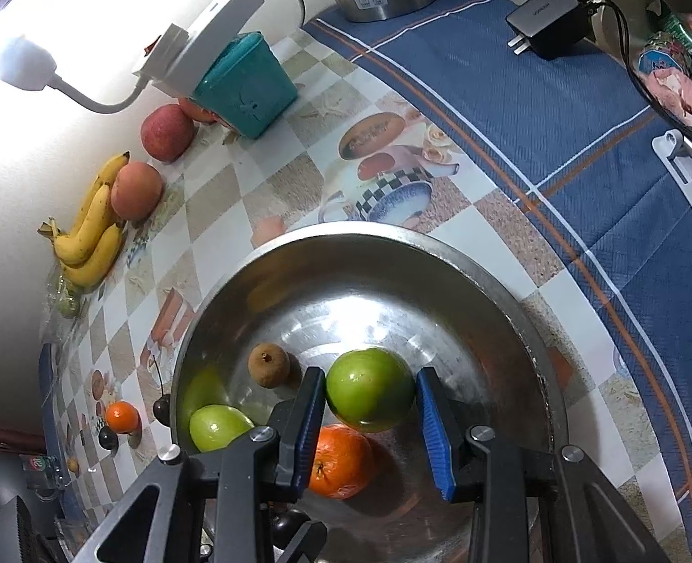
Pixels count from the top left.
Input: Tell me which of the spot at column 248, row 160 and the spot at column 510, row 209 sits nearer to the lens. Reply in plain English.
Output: In the depth comparison of the spot at column 248, row 160 and the spot at column 510, row 209, the closer one is the spot at column 510, row 209.
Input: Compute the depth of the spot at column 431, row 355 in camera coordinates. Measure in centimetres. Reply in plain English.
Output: The spot at column 431, row 355 sits 15.4 centimetres from the camera.
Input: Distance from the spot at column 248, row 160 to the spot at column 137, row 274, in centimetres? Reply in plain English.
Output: In the real scene, the spot at column 137, row 274 and the spot at column 248, row 160 are separated by 18.5 centimetres, point to point.
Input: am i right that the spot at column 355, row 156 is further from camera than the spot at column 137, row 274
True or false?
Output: False
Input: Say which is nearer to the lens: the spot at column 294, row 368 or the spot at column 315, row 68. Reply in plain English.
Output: Of the spot at column 294, row 368 and the spot at column 315, row 68, the shallower in depth is the spot at column 294, row 368.
